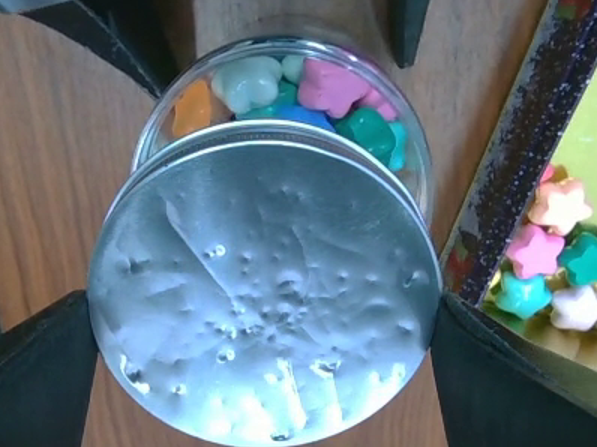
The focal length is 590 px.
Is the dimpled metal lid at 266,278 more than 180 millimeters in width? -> no
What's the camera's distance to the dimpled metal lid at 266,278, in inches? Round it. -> 5 inches
